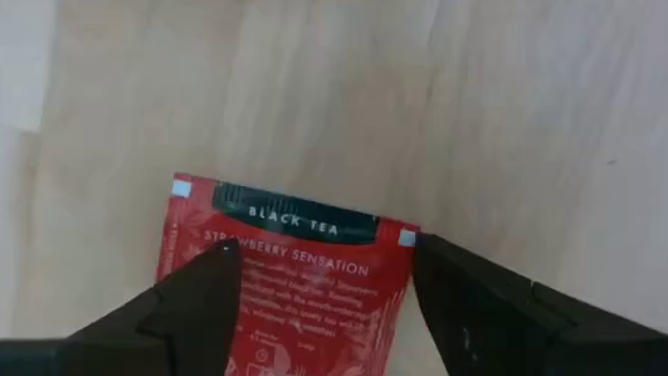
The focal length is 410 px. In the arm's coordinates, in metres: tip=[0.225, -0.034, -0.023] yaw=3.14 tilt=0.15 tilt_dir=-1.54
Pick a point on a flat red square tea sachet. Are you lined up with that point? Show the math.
Flat red square tea sachet: at (284, 284)
Going straight down, the gripper lands at: (325, 246)
Error right in the picture ≈ -0.011 m
Error up in the picture ≈ -0.006 m
Picture right, in the arm's axes = (cos(yaw), sin(yaw)) = (cos(3.14), sin(3.14)) = (-1.000, 0.002)
Picture up, in the arm's axes = (-sin(yaw), cos(yaw)) = (-0.002, -1.000)
Move = error right × picture right + error up × picture up = -0.011 × (-1.000, 0.002) + (-0.006) × (-0.002, -1.000) = (0.011, 0.006) m
Target = tip + move = (0.225, -0.034) + (0.011, 0.006) = (0.236, -0.028) m
Length of the move = √(0.011² + 0.006²) = 0.013 m
Lined up (within 0.02 m)? 0.013 < 0.02, so yes
